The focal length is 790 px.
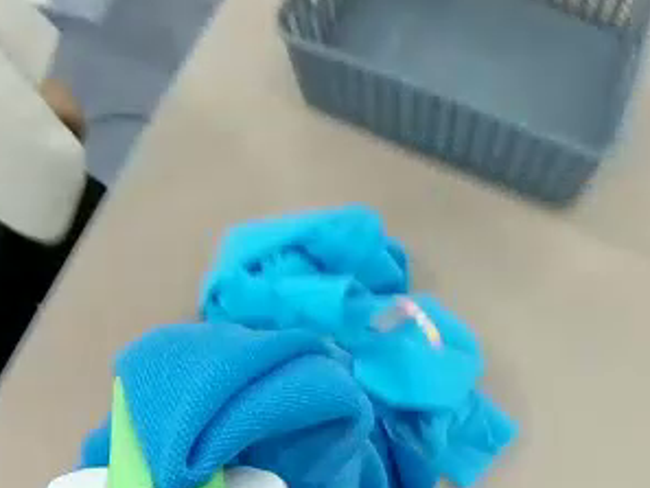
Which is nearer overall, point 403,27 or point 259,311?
point 259,311

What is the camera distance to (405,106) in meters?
0.66

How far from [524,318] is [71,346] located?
1.329 feet

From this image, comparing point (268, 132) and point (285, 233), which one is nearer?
point (285, 233)

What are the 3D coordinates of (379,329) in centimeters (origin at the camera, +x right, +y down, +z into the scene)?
(4.2, 6.4, 60.1)

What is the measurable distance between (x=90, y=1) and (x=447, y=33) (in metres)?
1.23

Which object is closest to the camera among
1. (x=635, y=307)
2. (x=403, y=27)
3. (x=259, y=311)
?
(x=259, y=311)

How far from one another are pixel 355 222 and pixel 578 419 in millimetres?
257

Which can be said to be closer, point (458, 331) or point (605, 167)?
point (458, 331)

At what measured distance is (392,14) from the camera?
0.78 m

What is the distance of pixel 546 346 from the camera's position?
0.67 m

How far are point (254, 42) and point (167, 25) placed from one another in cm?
109.2

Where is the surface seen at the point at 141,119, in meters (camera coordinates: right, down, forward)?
(-0.400, -0.275, 1.697)

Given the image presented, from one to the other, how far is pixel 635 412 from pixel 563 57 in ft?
1.13

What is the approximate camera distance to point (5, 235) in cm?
74.0

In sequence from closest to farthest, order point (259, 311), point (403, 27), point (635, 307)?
point (259, 311), point (635, 307), point (403, 27)

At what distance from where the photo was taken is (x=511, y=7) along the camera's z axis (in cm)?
77.4

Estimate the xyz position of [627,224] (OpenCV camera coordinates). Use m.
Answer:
(0.281, -0.016, 0.703)

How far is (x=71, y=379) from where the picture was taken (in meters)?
0.68

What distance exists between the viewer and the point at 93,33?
179.2cm

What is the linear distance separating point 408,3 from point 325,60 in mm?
187

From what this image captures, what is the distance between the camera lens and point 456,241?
706 mm

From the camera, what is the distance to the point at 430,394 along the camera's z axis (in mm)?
584
